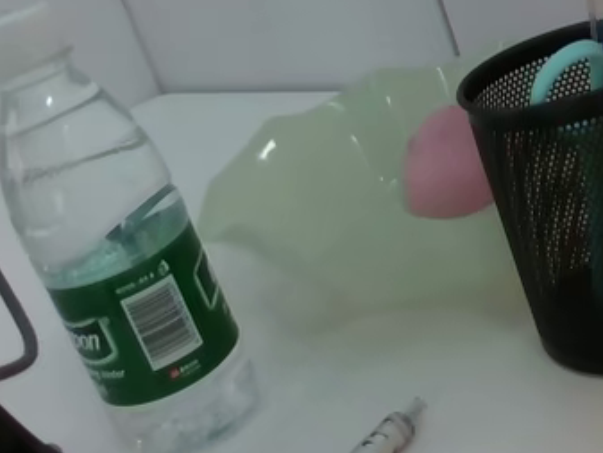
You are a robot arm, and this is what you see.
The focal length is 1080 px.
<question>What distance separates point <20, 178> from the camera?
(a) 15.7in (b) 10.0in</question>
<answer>a</answer>
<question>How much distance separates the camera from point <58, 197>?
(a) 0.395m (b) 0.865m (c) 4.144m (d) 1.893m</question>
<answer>a</answer>
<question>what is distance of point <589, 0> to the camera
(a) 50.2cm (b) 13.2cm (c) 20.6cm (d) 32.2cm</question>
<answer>d</answer>
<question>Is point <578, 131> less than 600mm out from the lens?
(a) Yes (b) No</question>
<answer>a</answer>
